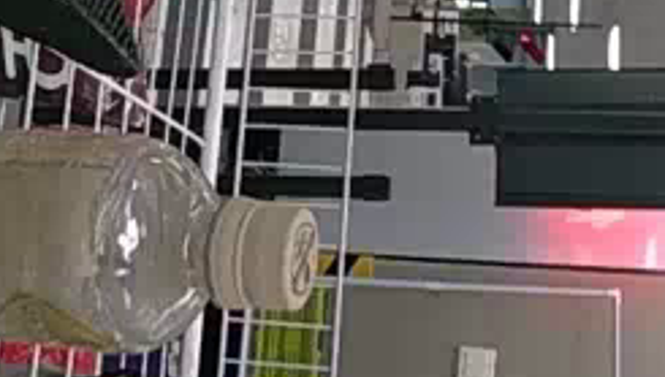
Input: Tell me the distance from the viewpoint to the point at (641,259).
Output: The point at (641,259) sits about 1.877 m away.
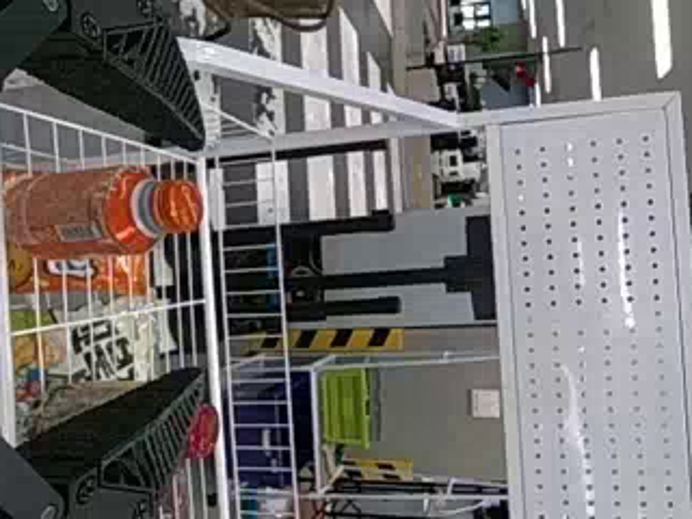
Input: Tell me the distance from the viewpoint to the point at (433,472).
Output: The point at (433,472) sits about 2.127 m away.
